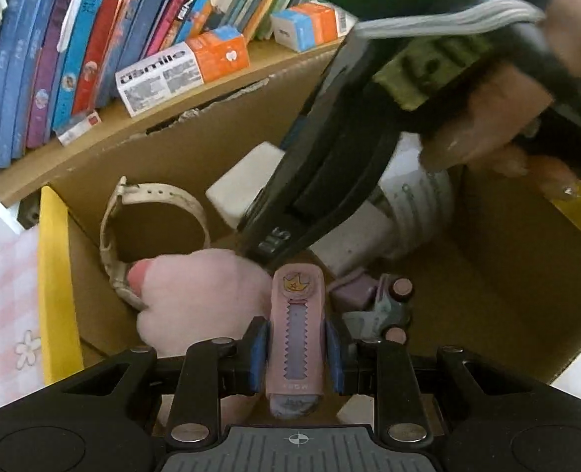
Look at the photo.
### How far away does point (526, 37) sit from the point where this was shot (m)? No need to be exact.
0.06 meters

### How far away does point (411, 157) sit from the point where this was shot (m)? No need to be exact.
0.20 meters

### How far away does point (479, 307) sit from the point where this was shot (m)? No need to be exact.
0.20 meters

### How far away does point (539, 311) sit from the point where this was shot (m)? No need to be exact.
0.17 meters

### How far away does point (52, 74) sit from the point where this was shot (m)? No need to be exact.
0.32 meters

